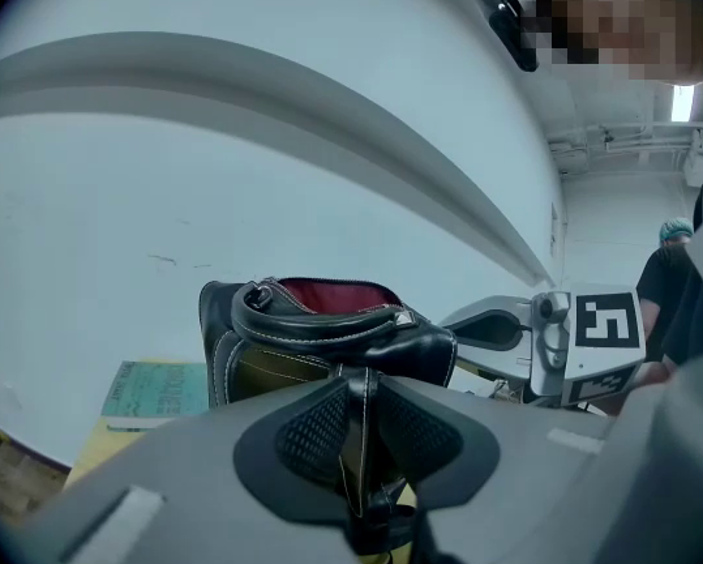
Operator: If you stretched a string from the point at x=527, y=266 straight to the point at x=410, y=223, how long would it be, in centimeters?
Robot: about 154.0 centimeters
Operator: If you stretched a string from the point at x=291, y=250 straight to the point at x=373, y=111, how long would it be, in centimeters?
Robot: about 44.6 centimeters
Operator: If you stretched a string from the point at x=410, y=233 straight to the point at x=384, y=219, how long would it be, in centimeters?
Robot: about 13.3 centimeters
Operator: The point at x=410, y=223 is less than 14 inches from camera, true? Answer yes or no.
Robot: no
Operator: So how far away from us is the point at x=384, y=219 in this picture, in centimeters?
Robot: about 66.5 centimeters
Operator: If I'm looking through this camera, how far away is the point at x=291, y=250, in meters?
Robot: about 0.534 meters
